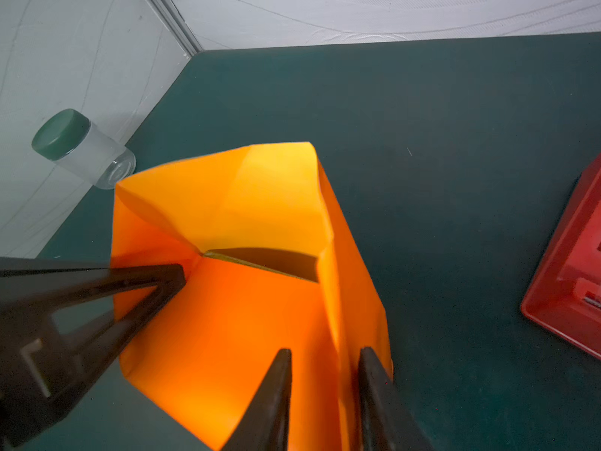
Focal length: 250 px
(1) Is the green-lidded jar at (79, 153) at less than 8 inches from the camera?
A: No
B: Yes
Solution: A: No
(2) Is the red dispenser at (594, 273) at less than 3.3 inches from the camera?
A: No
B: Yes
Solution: A: No
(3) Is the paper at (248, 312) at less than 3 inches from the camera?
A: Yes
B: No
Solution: B: No
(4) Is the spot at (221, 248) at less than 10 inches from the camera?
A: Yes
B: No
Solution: A: Yes
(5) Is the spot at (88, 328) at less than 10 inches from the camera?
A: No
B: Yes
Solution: B: Yes
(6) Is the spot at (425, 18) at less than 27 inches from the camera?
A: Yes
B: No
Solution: A: Yes
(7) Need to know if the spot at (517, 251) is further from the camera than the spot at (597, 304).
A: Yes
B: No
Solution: A: Yes
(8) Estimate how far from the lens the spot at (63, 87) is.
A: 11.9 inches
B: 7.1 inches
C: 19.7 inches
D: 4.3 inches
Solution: C: 19.7 inches
